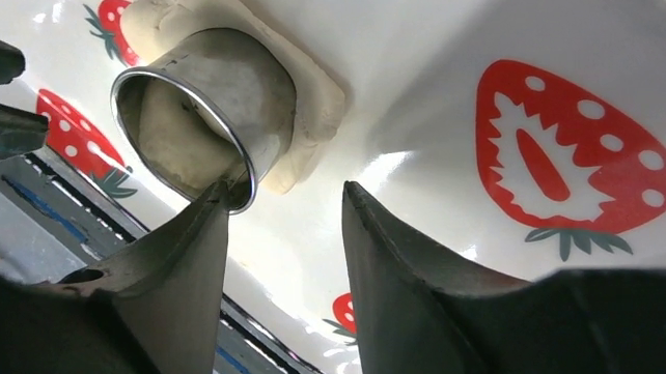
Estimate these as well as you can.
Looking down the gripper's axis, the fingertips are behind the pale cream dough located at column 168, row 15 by 52 millimetres.
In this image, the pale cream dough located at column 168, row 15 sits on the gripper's left.
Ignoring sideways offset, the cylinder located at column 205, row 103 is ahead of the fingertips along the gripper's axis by 15 millimetres.
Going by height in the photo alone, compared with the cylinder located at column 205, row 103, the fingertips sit lower.
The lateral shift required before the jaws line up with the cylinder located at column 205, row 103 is 25 millimetres left.
